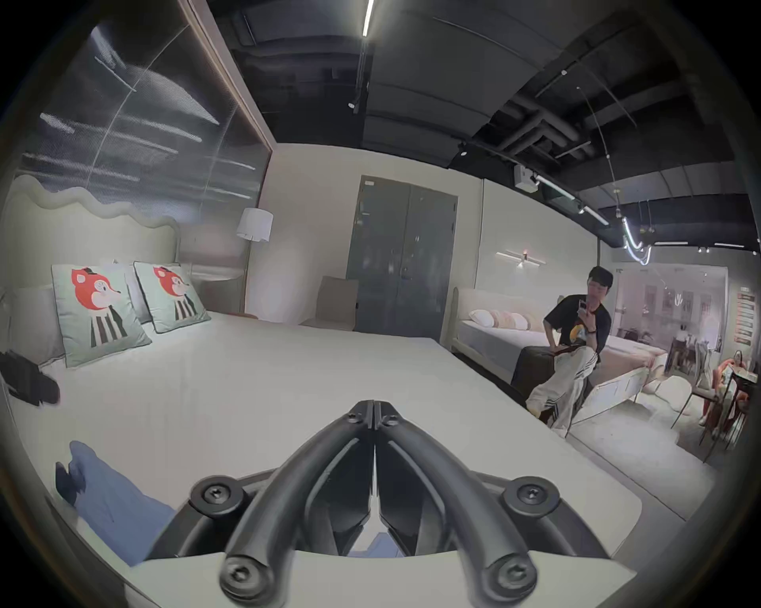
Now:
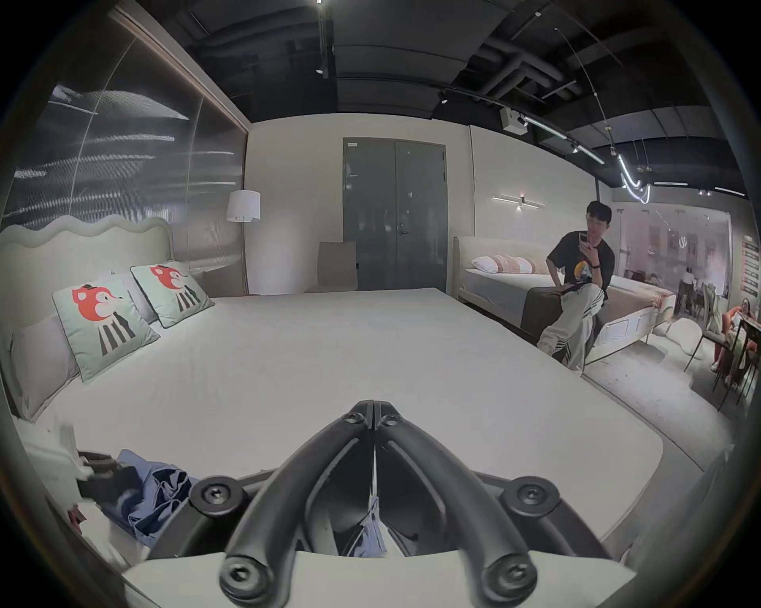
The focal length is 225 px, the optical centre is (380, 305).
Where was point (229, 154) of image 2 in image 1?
[250, 169]
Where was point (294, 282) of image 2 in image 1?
[292, 311]
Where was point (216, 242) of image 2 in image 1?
[221, 254]
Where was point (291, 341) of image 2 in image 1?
[286, 377]
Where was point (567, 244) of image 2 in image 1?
[565, 308]
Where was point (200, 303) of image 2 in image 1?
[197, 315]
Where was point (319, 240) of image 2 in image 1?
[323, 273]
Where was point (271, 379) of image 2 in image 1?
[265, 416]
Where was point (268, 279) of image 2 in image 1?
[267, 303]
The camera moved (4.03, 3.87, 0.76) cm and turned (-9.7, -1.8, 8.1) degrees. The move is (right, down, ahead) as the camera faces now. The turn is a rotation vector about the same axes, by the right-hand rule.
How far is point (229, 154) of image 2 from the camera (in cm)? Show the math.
In image 1: (250, 169)
Lens distortion: too large to triangulate
Estimated depth ≈ 192.9 cm
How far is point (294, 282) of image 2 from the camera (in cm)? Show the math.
In image 1: (292, 311)
Lens distortion: small
With the camera's turn undone = (292, 311) rotated by (9.7, 1.8, -8.1) degrees = (299, 285)
Disparity in x = 299 - 294 = 5 px, too small to triangulate
Estimated depth ≈ 284.3 cm
